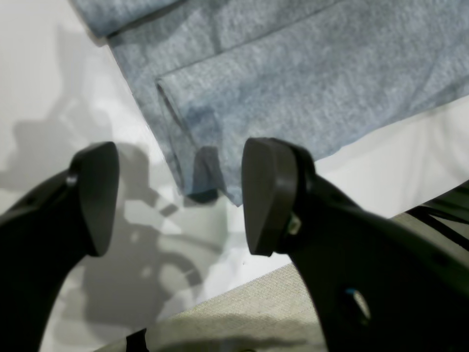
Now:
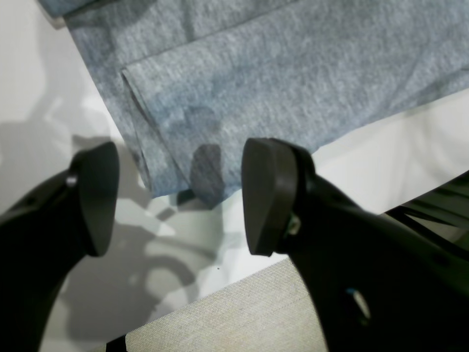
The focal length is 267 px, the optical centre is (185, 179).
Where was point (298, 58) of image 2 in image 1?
[319, 65]
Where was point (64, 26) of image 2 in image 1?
[105, 44]
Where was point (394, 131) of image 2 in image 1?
[413, 132]
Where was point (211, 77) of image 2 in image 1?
[238, 85]
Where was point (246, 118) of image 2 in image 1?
[270, 121]
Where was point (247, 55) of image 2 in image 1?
[271, 64]
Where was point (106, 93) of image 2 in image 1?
[142, 101]
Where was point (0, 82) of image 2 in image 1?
[50, 94]
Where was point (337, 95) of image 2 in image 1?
[357, 98]
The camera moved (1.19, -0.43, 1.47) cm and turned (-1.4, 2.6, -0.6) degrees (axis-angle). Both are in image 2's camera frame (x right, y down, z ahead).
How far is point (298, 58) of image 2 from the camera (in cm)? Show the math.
In image 1: (319, 65)
Lens distortion: small
With the camera's turn undone = (319, 65) rotated by (1.4, -2.6, 0.6) degrees = (307, 61)
Disparity in x = 307 - 298 = 9 px, too small to triangulate
Depth by eye ~ 16.8 cm
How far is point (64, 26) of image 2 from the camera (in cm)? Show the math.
In image 1: (105, 44)
Lens distortion: small
With the camera's turn undone = (105, 44) rotated by (1.4, -2.6, 0.6) degrees = (92, 33)
Disparity in x = 92 - 64 = 28 px
Pixels from centre = 92 - 185 = -93 px
Depth = (focal length * move right - pixels from centre * move ahead) / disparity = (267 * 1.19 - (-93) * 1.47) / 28 = (317.73 - (-136.71)) / 28 = 454.44 / 28 = 16.2 cm
